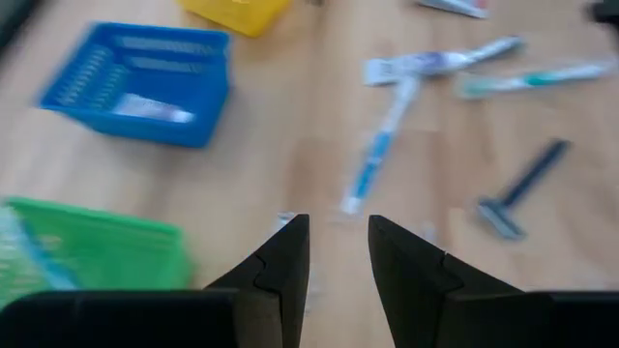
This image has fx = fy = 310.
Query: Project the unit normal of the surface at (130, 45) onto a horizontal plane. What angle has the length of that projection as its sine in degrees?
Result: 82
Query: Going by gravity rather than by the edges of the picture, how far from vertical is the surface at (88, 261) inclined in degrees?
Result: 90
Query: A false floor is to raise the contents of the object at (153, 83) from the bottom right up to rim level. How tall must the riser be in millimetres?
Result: 52
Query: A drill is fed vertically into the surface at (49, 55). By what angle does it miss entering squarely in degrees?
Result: 0
